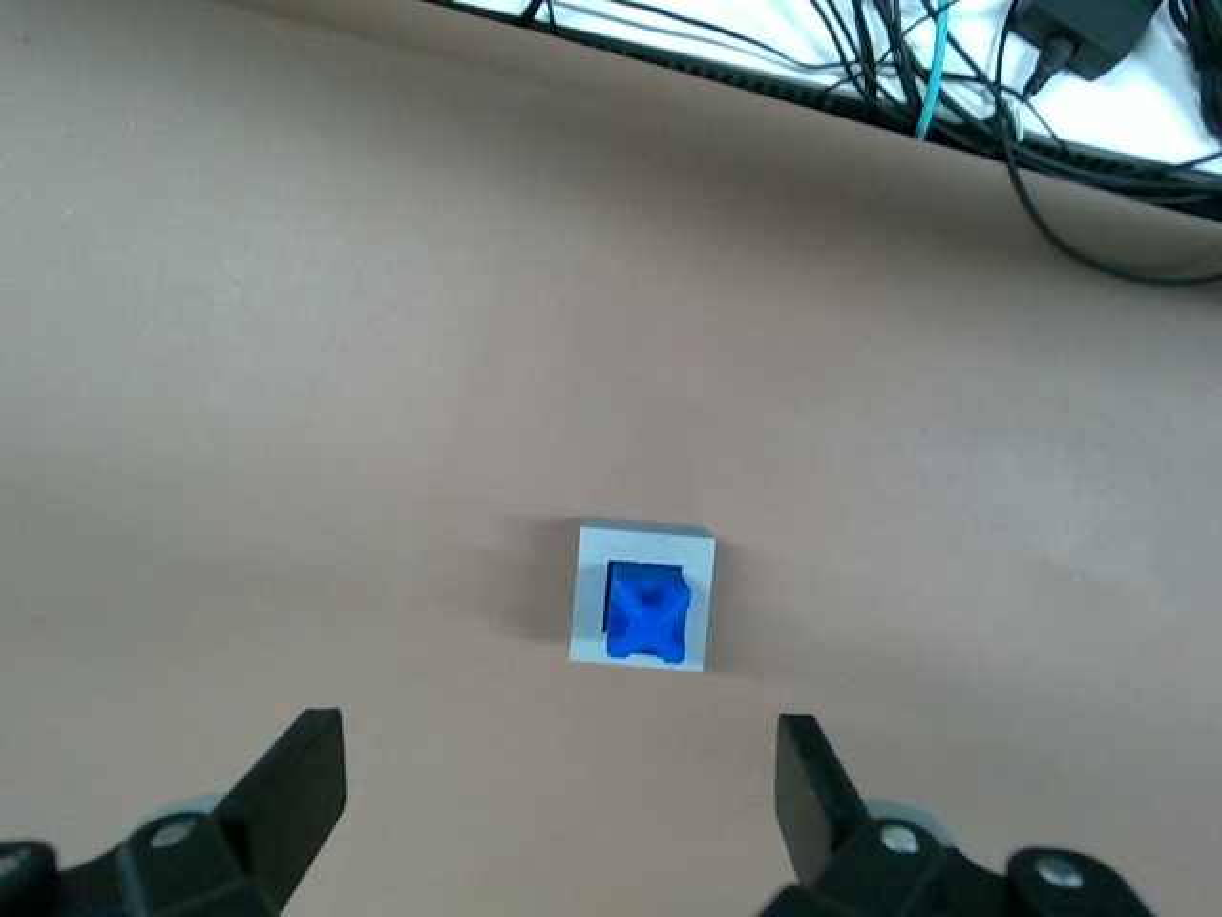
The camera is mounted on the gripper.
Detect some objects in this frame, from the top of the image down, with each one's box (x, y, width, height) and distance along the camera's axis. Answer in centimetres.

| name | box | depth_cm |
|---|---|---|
| black cable | [993, 0, 229, 287] | 55.8 |
| black cable | [853, 2, 27, 97] | 55.5 |
| black cable | [1022, 34, 57, 67] | 54.2 |
| light blue square box | [569, 518, 147, 154] | 48.9 |
| blue plastic block | [607, 562, 84, 103] | 44.3 |

